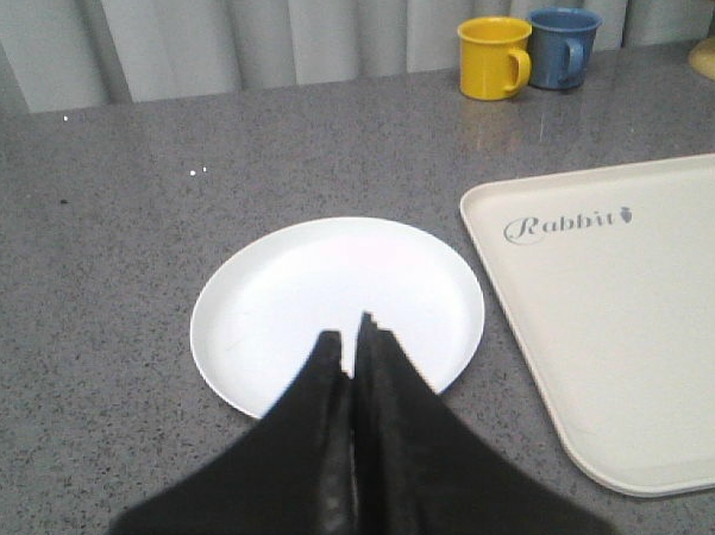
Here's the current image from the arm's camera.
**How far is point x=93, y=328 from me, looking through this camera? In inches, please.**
approx. 16.0 in

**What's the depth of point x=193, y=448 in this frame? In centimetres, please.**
approx. 32.9 cm

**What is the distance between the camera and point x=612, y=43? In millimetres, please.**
approx. 706 mm

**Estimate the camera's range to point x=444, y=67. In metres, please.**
approx. 0.705 m

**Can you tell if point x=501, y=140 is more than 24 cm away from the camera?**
yep

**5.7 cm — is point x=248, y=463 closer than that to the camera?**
nope

